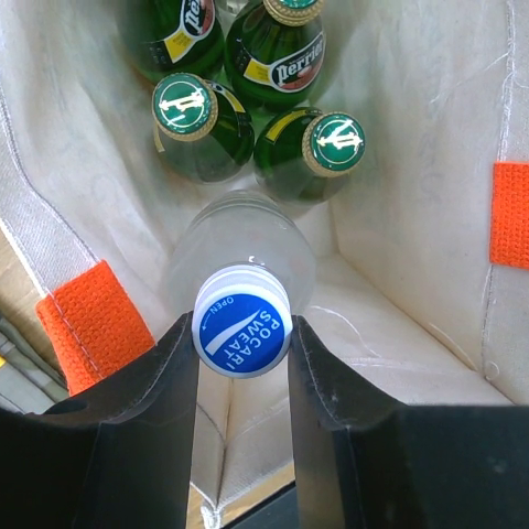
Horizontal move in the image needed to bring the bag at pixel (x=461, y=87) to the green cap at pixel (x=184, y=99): left.
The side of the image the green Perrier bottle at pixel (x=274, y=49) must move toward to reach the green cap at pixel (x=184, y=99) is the left.
